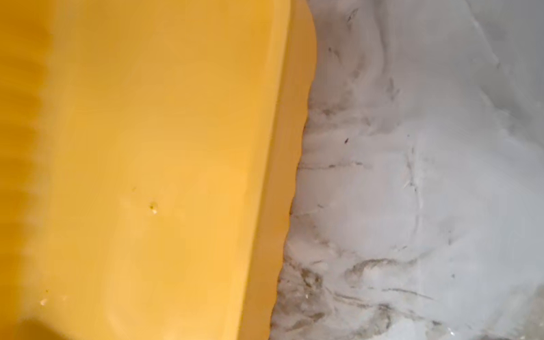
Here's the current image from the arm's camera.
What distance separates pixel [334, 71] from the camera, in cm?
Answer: 20.6 cm
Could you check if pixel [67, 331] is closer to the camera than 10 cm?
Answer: No
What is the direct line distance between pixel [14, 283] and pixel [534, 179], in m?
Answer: 0.260 m
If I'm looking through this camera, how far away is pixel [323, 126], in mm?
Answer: 207 mm
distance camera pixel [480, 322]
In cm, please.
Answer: 17.6 cm
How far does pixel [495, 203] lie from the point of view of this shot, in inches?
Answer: 6.9 in
